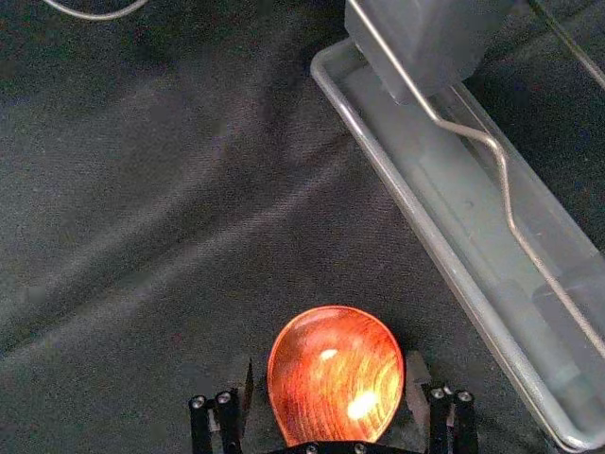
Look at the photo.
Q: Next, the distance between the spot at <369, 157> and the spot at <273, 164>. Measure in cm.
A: about 5.6 centimetres
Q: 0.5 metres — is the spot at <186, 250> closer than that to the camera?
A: yep
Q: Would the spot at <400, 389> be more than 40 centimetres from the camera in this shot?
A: nope
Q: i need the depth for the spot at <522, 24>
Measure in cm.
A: about 23.5 centimetres
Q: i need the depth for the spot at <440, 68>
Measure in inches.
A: about 6.4 inches
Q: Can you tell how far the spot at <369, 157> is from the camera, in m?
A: about 0.211 metres
